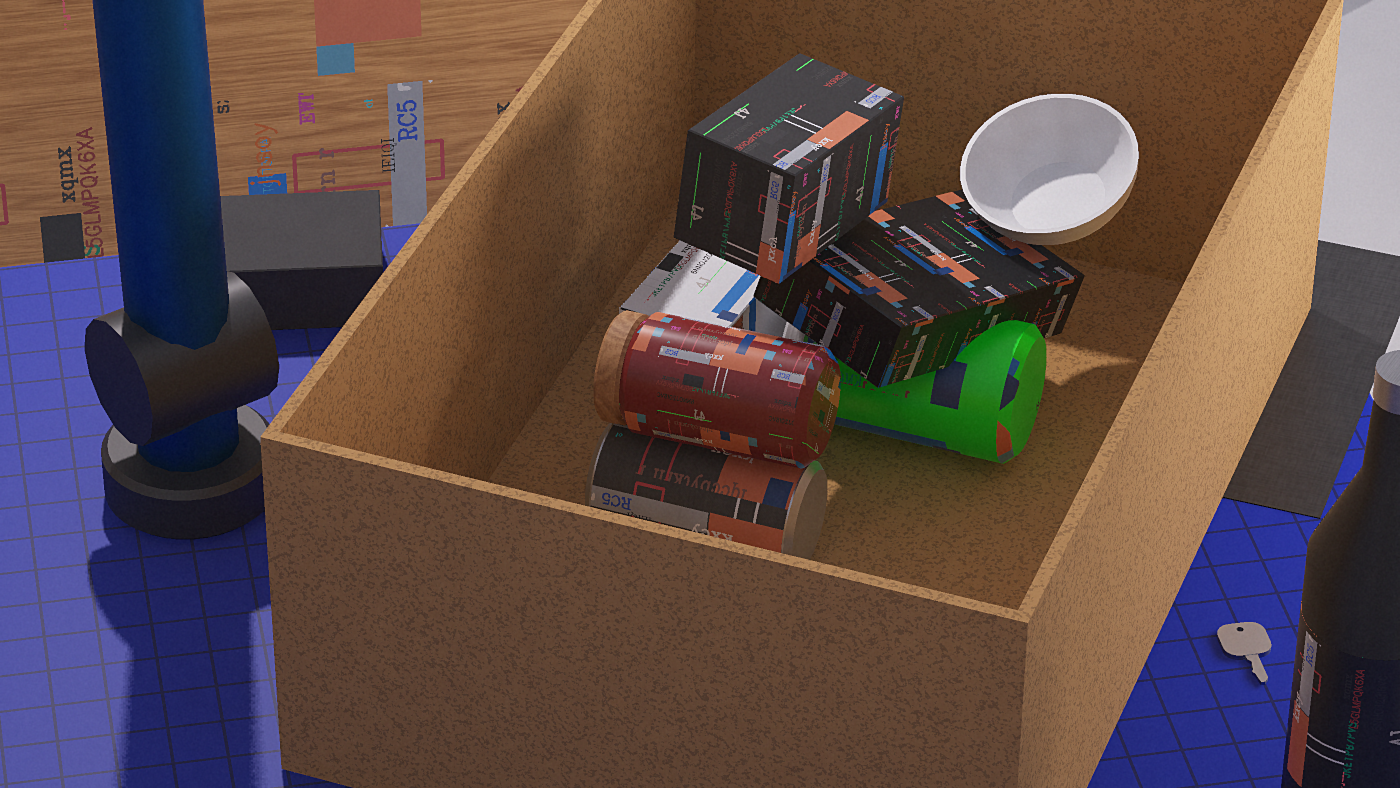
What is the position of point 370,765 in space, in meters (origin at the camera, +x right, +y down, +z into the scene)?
(-0.172, 0.193, 2.398)

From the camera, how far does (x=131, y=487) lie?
2.56m

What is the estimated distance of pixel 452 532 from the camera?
2281 mm

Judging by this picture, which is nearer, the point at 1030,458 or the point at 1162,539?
the point at 1162,539

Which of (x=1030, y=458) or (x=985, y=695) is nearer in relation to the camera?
(x=985, y=695)

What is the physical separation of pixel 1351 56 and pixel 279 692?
90.39 inches

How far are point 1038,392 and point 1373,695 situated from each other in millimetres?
411

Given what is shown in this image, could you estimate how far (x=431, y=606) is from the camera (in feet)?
7.60

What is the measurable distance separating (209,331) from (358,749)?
27.0 centimetres

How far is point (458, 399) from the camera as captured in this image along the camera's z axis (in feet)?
8.33

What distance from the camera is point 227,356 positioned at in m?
2.53

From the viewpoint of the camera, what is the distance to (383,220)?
10.569ft

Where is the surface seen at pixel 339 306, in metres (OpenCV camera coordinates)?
(-0.214, -0.052, 2.730)

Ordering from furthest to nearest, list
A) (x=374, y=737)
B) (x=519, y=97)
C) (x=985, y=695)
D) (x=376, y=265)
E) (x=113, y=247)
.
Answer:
(x=113, y=247)
(x=376, y=265)
(x=519, y=97)
(x=374, y=737)
(x=985, y=695)

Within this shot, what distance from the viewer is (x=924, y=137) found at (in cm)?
278.3

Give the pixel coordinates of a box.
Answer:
[787,167]

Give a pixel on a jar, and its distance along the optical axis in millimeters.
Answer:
(718,387), 2487 millimeters

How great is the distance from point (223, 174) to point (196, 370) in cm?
66.7

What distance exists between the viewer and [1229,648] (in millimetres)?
2504
